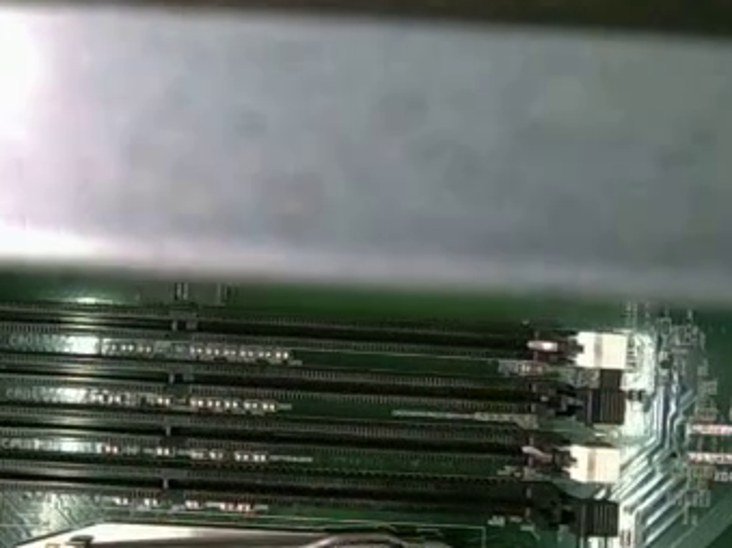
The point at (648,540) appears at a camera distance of 17.2 centimetres.
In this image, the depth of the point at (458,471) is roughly 16.8 centimetres.
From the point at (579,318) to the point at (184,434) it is 8.1 centimetres.
